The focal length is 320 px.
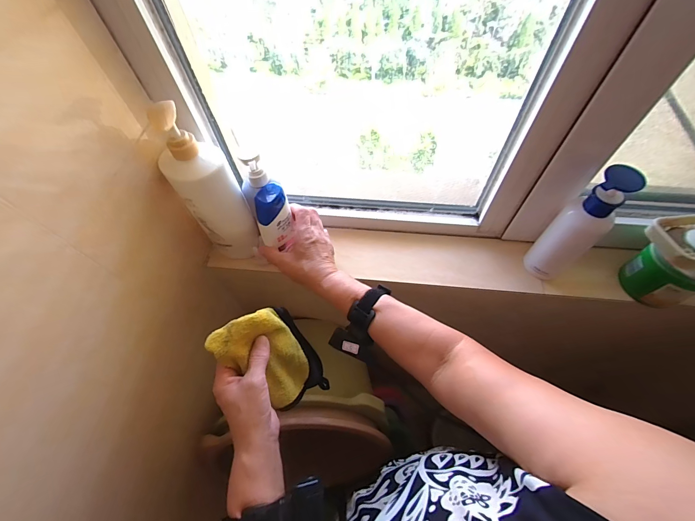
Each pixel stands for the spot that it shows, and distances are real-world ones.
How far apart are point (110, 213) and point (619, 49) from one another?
1.872 feet

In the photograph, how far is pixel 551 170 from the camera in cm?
44.5

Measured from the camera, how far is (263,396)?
373 millimetres

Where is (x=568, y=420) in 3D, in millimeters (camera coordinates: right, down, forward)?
(169, 123, 248)

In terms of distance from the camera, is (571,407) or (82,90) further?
(82,90)

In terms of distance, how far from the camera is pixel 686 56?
12.34 inches

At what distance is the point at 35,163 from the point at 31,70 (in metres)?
0.079

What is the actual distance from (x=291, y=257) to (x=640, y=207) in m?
0.577

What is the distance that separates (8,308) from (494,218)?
0.614 metres

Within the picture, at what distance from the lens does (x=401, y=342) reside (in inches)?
16.07

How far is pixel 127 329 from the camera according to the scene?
430 mm

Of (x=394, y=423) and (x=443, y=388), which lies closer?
(x=443, y=388)

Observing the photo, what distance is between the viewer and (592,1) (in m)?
0.296

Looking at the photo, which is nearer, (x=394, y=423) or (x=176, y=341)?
(x=176, y=341)

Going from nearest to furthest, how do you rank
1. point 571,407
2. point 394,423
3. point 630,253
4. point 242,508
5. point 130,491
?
point 571,407, point 242,508, point 130,491, point 630,253, point 394,423

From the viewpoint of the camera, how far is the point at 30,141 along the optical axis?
291 millimetres

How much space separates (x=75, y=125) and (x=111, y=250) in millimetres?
138

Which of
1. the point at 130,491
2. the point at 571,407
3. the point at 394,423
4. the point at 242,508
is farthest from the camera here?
the point at 394,423

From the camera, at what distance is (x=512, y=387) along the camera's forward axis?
30.1 centimetres

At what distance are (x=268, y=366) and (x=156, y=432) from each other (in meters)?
0.257

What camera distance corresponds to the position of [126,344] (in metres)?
0.433

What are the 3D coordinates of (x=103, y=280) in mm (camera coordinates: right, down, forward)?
(-284, 23, 378)

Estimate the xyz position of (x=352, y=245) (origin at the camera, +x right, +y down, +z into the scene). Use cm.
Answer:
(1.0, -2.8, 60.5)
